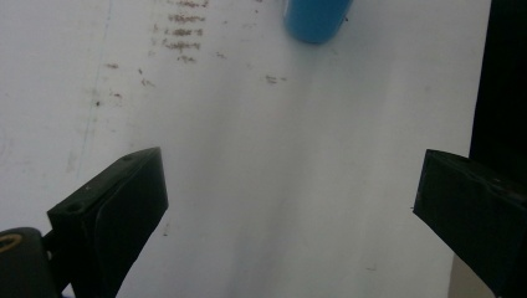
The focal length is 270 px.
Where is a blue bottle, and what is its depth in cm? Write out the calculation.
Position in the image: (313, 16)
Edges: (285, 21), (342, 21)
Span in pixels = 342 - 285 = 57 px
Physical span ≈ 4.1 cm
Distance = focal length × physical span / span in pixels = 270 × 4.1 / 57 = 19.4 cm
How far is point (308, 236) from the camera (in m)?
0.21
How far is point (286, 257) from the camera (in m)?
0.20
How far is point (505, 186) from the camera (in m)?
0.06
